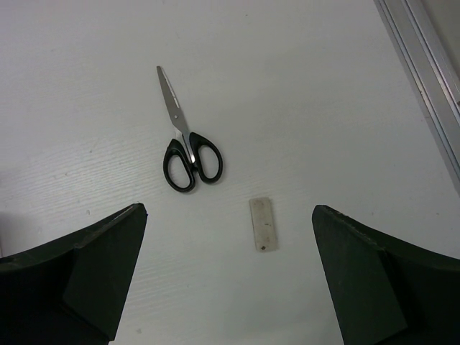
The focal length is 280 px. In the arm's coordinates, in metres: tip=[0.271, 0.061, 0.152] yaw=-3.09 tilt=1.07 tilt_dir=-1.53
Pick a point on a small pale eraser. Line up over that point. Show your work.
Small pale eraser: pixel (266, 238)
Spot straight below the gripper: (227, 222)
Offset right in the picture: about 0.039 m
Offset up in the picture: about -0.016 m
Picture right, in the arm's axes = (cos(yaw), sin(yaw)) = (cos(-3.09), sin(-3.09)) = (-0.999, -0.052)
Picture up, in the arm's axes = (-sin(yaw), cos(yaw)) = (0.052, -0.999)
Move = offset right * picture right + offset up * picture up = 0.039 * (-0.999, -0.052) + (-0.016) * (0.052, -0.999) = (-0.040, 0.014) m
Target = tip + move = (0.271, 0.061) + (-0.040, 0.014) = (0.231, 0.075) m
Distance to move = sqrt((-0.040)^2 + 0.014^2) = 0.042 m
Lined up before moving (within 0.02 m)? 0.042 >= 0.02, so no
